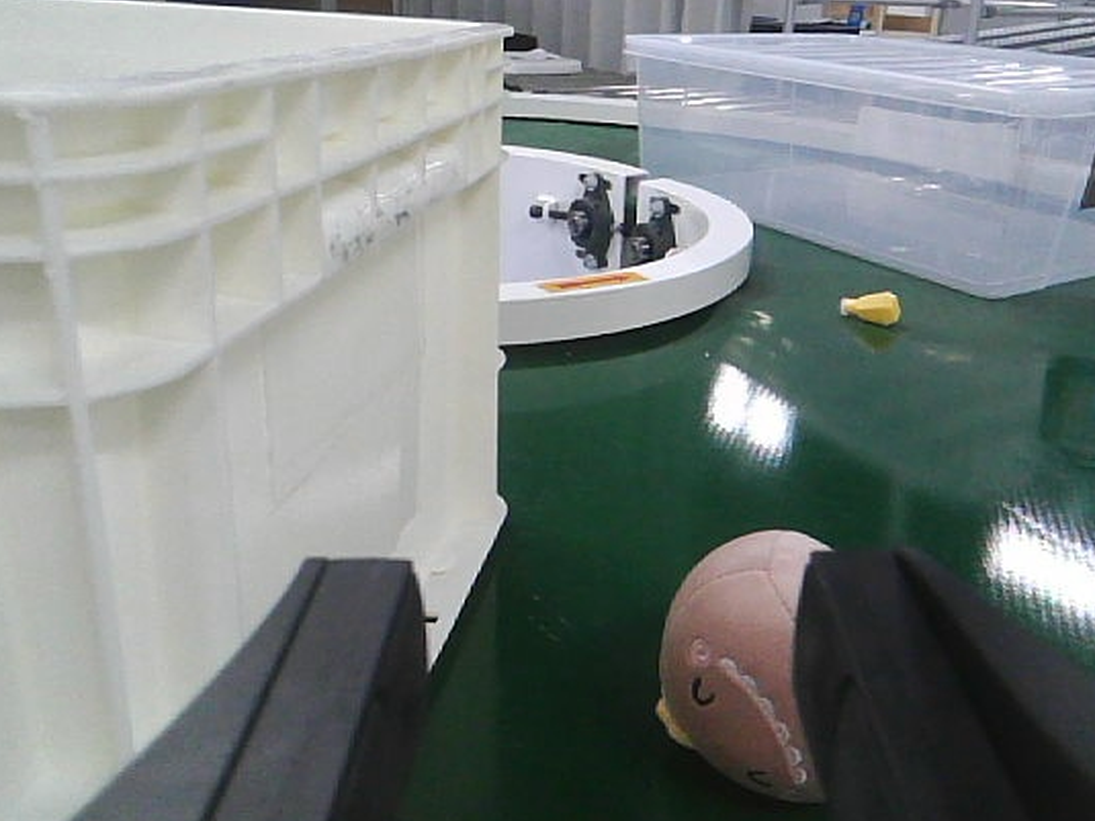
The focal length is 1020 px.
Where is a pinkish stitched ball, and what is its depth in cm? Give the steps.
Pixel: (746, 666)
Opposite edges: (740, 783), (746, 535)
Size in the image = sqrt((746 - 740)^2 + (783 - 535)^2) = 248 px
Physical size ≈ 7.2 cm
Depth = focal length * physical size / size in the image = 1020 * 7.2 / 248 = 29.6 cm
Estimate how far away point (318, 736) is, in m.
0.082
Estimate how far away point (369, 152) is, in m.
0.264
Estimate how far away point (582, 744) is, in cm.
32.9
